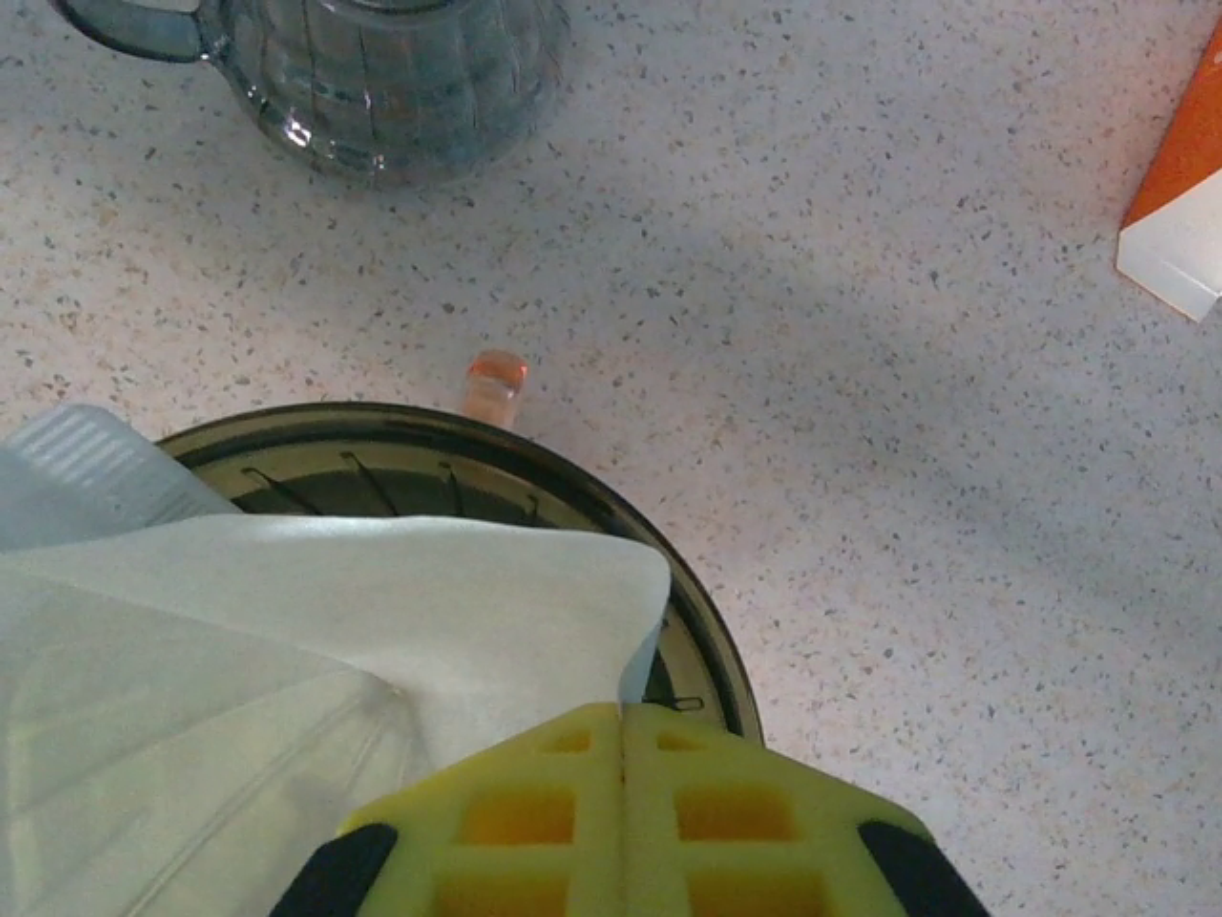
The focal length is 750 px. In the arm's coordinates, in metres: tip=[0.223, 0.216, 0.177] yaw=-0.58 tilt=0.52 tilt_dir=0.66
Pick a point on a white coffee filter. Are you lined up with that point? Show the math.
White coffee filter: pixel (363, 612)
Going straight down, the gripper lands at: (533, 584)
Gap right in the image ≈ -0.033 m
Gap up in the image ≈ 0.016 m, after correcting for the viewing angle (in raw pixels, the point is below the landing spot)
Image right, in the arm's axes = (cos(yaw), sin(yaw)) = (cos(-0.58), sin(-0.58)) = (0.836, -0.548)
Image up, in the arm's axes = (-sin(yaw), cos(yaw)) = (0.548, 0.836)
Move = gap right × image right + gap up × image up = -0.033 × (0.836, -0.548) + 0.016 × (0.548, 0.836) = (-0.019, 0.031) m
New position = tip + move = (0.223, 0.216) + (-0.019, 0.031) = (0.204, 0.247) m
Distance to move = √((-0.019)² + 0.031²) = 0.036 m
Lined up (within 0.02 m)? 0.036 ≥ 0.02, so no
